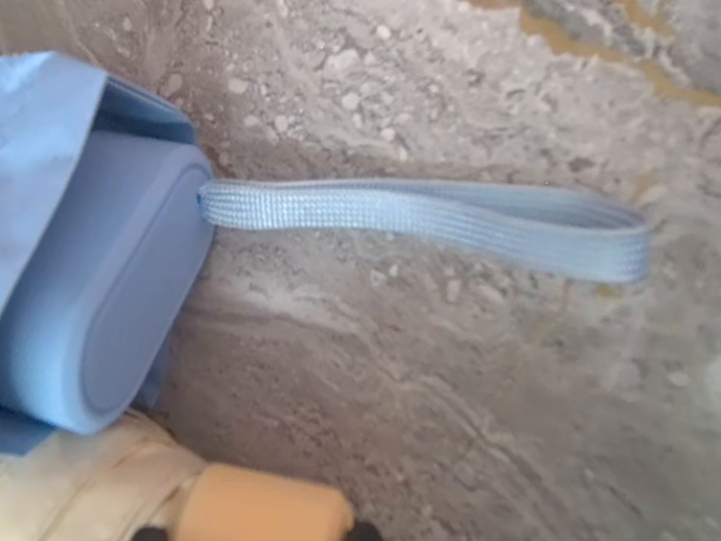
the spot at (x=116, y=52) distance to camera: 13.5 cm
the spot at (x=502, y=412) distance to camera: 12.2 cm
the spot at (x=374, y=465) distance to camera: 12.8 cm
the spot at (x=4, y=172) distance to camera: 9.4 cm
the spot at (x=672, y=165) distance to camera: 11.3 cm
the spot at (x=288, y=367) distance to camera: 13.1 cm
